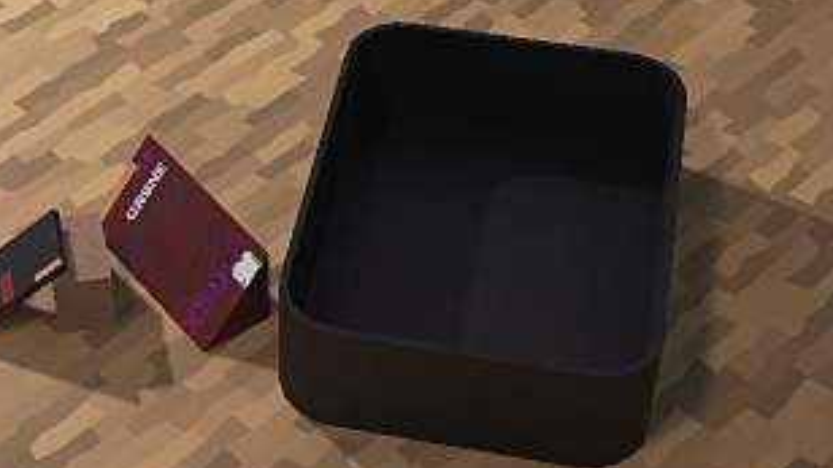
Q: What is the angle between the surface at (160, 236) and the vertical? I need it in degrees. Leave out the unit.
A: 41
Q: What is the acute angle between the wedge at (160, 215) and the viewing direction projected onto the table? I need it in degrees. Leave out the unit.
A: 42
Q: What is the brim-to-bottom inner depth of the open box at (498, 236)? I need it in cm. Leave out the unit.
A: 6.9
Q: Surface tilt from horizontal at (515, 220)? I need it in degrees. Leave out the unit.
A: 0
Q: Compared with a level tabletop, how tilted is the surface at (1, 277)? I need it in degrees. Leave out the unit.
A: 38
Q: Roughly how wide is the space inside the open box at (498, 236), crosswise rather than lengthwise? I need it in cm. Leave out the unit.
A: 19.1
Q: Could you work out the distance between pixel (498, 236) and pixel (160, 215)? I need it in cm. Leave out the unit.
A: 19.7
